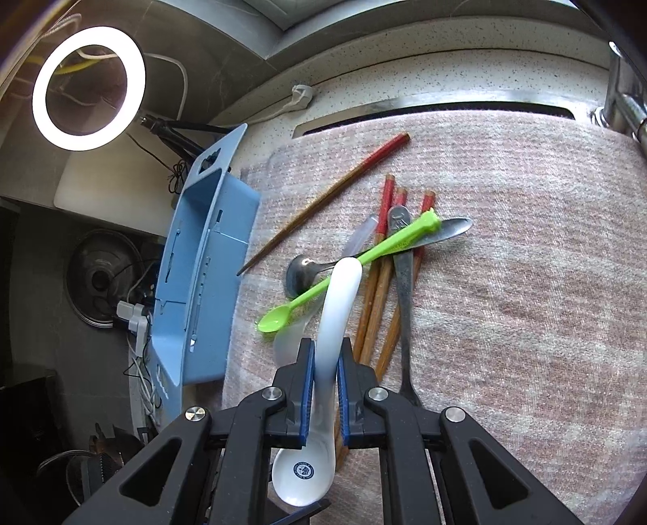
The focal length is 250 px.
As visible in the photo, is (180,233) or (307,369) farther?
(180,233)

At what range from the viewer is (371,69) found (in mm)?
246

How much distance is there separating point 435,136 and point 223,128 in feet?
1.456

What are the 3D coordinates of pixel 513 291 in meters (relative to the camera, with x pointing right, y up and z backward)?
(0.105, -0.006, -0.111)

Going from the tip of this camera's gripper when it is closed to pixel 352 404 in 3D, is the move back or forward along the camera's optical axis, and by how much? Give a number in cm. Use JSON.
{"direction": "back", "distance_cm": 5.5}

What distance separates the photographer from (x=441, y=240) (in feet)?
0.436

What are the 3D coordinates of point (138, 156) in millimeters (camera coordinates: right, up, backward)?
(-409, 273, -381)

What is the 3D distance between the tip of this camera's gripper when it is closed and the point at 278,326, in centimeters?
8.4

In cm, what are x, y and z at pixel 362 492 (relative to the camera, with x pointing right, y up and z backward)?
(2.8, -16.2, -13.8)

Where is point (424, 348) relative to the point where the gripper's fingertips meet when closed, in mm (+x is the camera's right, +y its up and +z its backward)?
(59, -5, -10)

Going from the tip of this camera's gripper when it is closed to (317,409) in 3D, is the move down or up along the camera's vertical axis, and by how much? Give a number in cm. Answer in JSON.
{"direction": "down", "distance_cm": 3.1}

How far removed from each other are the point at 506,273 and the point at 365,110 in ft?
0.768

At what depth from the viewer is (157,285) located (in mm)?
331

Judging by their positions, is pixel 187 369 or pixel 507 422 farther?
pixel 187 369

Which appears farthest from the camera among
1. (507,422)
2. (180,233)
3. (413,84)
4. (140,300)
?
(140,300)

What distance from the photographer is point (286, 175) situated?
0.806ft

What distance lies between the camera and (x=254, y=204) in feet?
0.905

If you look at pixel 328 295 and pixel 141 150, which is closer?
pixel 328 295

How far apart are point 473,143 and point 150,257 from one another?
77.7cm

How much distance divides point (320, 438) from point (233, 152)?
271mm

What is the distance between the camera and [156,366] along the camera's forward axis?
301 millimetres

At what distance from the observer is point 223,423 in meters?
0.068

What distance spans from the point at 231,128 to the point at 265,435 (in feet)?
1.824

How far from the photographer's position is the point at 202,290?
0.774 feet

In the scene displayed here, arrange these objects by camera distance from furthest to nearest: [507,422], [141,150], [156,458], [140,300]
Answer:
1. [140,300]
2. [141,150]
3. [507,422]
4. [156,458]

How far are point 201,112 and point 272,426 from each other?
0.602m

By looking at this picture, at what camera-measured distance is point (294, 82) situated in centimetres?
30.9
